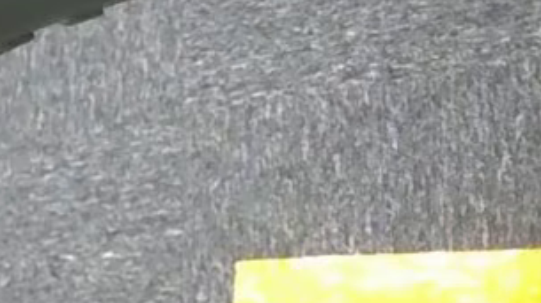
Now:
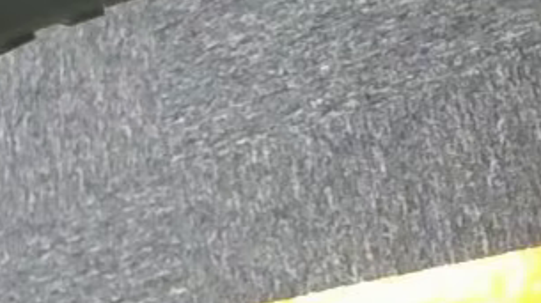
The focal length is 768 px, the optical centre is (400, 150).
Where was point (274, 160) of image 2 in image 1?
[287, 118]
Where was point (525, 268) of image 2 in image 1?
[521, 267]
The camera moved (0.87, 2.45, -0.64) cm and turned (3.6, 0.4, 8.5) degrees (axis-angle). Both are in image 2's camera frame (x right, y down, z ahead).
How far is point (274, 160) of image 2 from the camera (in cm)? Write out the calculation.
Match in image 1: (287, 118)
Lens distortion: small
With the camera's turn undone = (287, 118) rotated by (-3.6, -0.4, -8.5) degrees = (282, 184)
Parallax in y = 184 - 160 = 24 px
Pixels from centre = 184 - 150 = 34 px
Depth = (focal length · move down - pixels from centre · move ahead) / parallax = (768 · 2.45 - 34 · (-0.64)) / 24 = (1881.6 - (-21.76)) / 24 = 1903.36 / 24 = 79.3 cm
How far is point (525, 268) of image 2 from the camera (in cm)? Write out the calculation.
Match in image 1: (521, 267)
Lens distortion: small
With the camera's turn undone = (521, 267) rotated by (-3.6, -0.4, -8.5) degrees = (537, 297)
Parallax in y = 297 - 268 = 29 px
Pixels from centre = 297 - 150 = 147 px
Depth = (focal length · move down - pixels from centre · move ahead) / parallax = (768 · 2.45 - 147 · (-0.64)) / 29 = (1881.6 - (-94.08)) / 29 = 1975.68 / 29 = 68.1 cm
